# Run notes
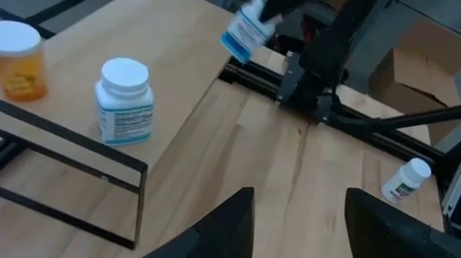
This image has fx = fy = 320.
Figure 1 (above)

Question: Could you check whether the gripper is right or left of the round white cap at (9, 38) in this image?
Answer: right

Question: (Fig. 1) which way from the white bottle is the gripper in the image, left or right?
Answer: right

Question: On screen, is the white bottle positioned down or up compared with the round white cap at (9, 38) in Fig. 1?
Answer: down

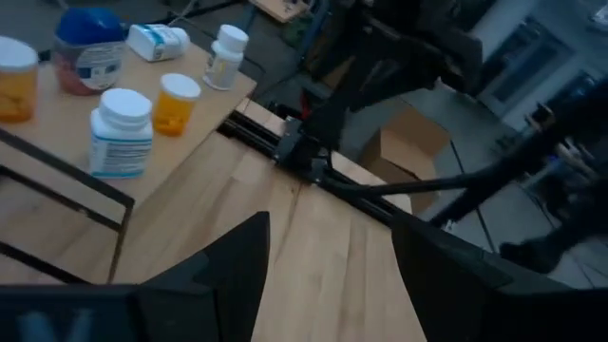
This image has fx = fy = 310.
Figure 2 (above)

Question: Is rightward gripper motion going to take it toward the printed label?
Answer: no

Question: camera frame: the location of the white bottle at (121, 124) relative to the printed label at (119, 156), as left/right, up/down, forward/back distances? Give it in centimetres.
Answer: 1.5 right, 2.6 up, 2.1 back

